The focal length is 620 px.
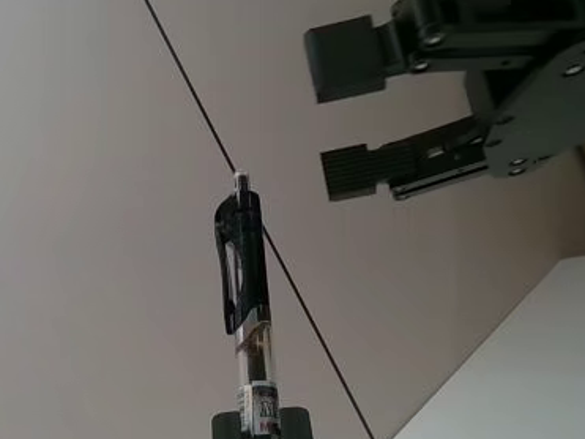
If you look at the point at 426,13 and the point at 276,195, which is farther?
the point at 276,195

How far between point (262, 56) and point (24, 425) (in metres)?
0.419

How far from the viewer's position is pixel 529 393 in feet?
2.020

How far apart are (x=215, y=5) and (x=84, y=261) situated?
300 millimetres

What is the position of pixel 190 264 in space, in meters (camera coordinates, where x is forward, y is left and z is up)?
(0.547, 0.091, -0.040)

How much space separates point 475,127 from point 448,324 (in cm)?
53.9

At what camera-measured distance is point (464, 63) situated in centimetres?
16.0

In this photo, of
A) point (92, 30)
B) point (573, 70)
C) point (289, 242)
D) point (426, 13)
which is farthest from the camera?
point (289, 242)

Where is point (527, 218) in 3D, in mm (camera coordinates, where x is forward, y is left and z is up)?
(866, -314, 1)

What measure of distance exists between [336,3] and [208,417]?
1.592 ft

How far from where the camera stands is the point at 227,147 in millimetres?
599

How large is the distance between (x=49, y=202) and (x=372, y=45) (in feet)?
1.282

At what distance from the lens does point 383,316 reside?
2.198ft

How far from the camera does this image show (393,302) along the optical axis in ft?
2.244

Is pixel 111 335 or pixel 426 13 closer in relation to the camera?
pixel 426 13

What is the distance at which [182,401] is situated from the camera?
515 mm

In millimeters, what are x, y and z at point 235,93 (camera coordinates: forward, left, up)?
(618, 57, 125)

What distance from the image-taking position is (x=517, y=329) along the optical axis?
2.470 feet

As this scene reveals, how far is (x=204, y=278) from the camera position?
1.810ft

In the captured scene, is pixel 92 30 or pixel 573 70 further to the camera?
pixel 92 30

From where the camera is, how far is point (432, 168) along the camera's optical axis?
232 millimetres

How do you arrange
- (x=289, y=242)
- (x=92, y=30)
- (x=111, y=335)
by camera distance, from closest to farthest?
(x=111, y=335)
(x=92, y=30)
(x=289, y=242)

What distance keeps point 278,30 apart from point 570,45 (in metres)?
0.544
